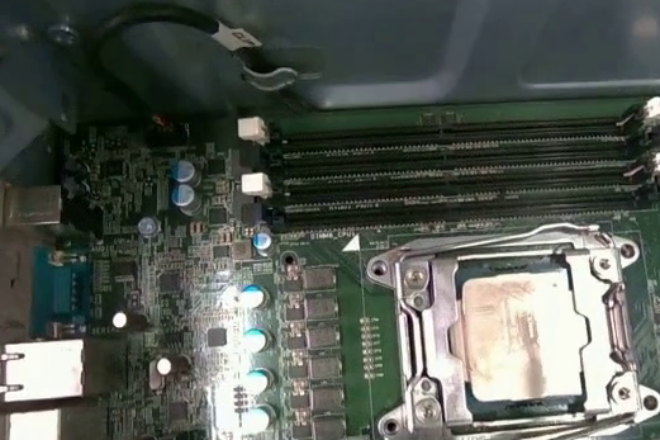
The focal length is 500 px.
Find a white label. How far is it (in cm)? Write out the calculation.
Pixel: (236, 38)
Edges: (216, 33), (260, 46)
Apparent size = √((260 − 216)² + (46 − 33)²) = 46 px
Real size ≈ 1.3 cm
Depth = focal length × real size ÷ apparent size = 500 × 1.3 ÷ 46 = 14.1 cm
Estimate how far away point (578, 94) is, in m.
0.196
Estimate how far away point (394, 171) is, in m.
0.189
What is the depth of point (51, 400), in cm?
14.6
